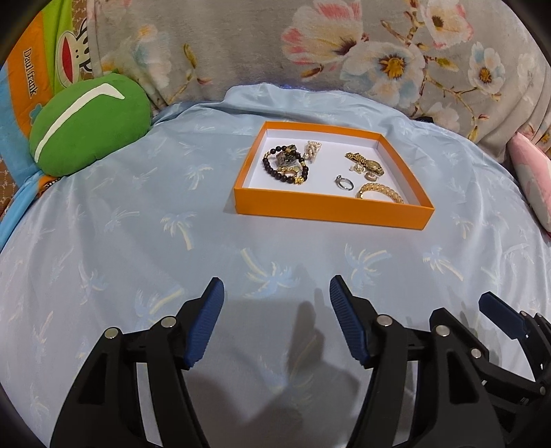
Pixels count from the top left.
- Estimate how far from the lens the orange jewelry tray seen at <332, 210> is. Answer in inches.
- It's about 7.5 in away.
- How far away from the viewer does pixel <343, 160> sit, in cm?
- That's 29.6 cm.
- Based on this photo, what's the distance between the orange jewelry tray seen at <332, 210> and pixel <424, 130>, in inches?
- Somewhere around 15.6 in.
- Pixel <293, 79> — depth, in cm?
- About 41.0 cm.
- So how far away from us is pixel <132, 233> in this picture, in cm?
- Estimated at 18.2 cm.
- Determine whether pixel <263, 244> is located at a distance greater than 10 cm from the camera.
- yes
